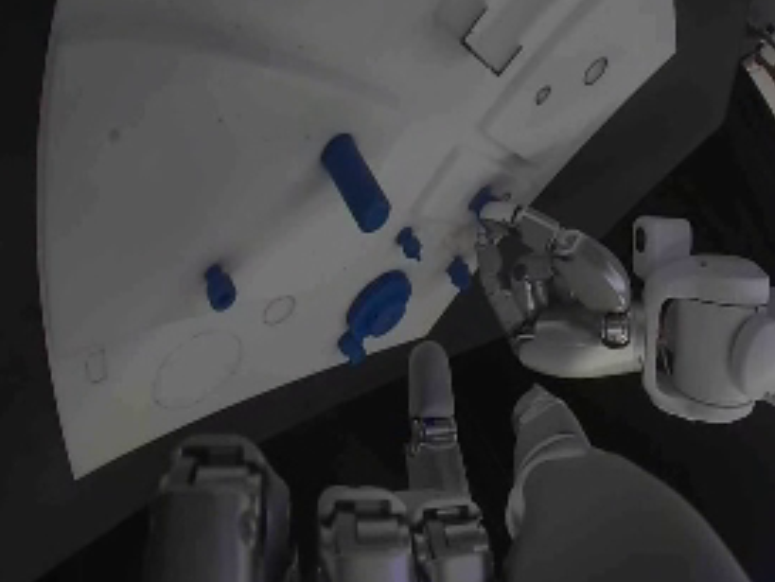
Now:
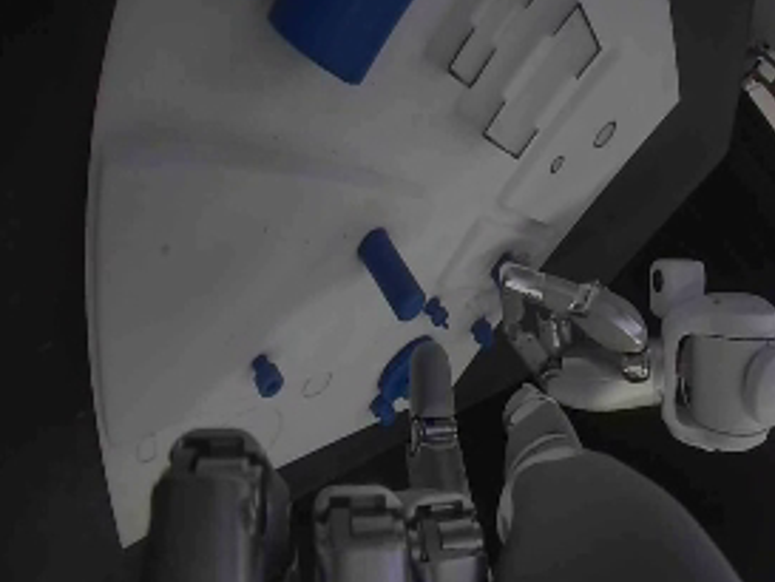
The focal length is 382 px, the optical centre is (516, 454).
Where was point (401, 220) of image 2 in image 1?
[371, 129]
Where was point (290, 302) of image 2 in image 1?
[248, 207]
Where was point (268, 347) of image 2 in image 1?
[222, 257]
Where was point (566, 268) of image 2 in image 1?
[548, 210]
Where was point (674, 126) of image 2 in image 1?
[668, 76]
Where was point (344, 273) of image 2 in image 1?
[307, 181]
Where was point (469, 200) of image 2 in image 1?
[447, 121]
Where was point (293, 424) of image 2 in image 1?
[254, 354]
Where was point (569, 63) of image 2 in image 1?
out of view
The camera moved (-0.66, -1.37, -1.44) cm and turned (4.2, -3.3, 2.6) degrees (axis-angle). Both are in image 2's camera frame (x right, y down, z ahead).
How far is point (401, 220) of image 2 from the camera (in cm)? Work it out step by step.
Match in image 1: (371, 129)
Lens distortion: too large to triangulate
Depth by eye ≈ 17.3 cm
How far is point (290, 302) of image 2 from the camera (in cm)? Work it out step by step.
Match in image 1: (248, 207)
Lens distortion: too large to triangulate
Depth by eye ≈ 15.5 cm
